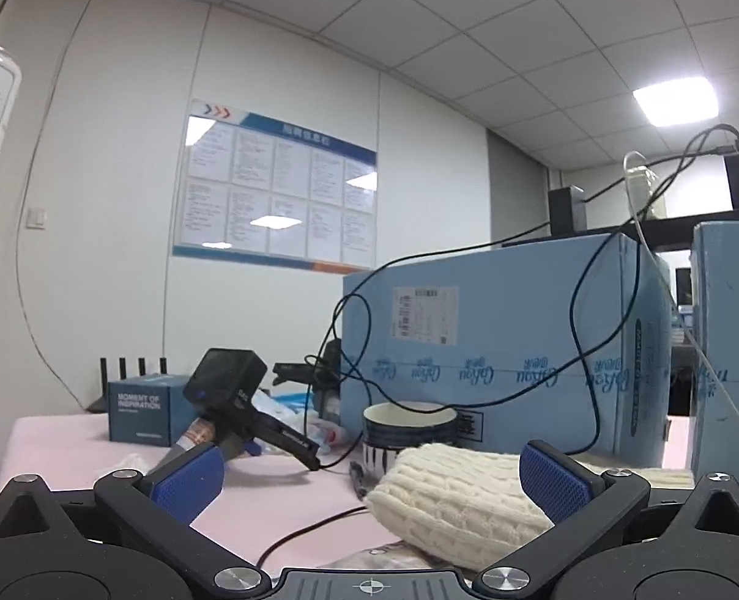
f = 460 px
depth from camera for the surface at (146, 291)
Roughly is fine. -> 71 in.
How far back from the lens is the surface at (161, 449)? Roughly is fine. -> 23 in.
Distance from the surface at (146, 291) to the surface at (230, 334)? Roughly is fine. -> 18 in.
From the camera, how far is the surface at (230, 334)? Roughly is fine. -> 80 in.
